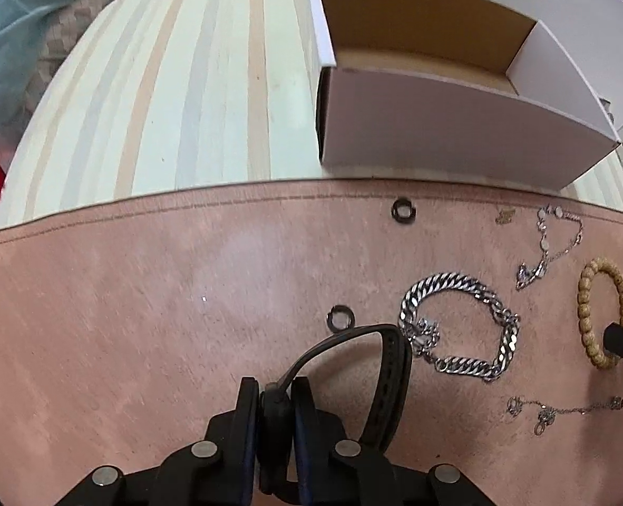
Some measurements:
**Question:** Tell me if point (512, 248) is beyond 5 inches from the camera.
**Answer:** yes

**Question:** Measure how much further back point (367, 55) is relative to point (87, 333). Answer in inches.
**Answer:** 2.6

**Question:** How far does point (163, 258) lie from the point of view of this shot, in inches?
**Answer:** 6.1

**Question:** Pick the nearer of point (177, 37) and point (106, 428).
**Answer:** point (106, 428)

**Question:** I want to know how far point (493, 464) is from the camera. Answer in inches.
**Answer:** 5.0

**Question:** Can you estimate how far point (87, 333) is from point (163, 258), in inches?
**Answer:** 2.4

